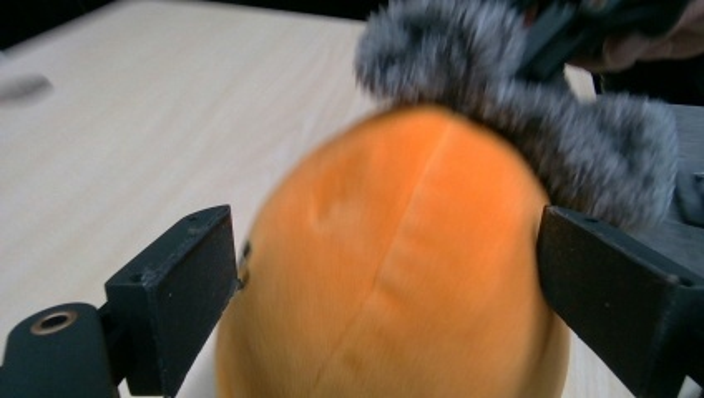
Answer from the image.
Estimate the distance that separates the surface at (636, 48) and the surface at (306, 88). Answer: about 25.7 cm
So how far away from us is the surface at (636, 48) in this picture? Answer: about 12.6 cm
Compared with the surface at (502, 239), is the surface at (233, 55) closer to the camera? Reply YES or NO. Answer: NO
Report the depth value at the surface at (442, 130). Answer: about 11.0 cm
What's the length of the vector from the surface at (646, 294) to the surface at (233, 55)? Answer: about 40.5 cm
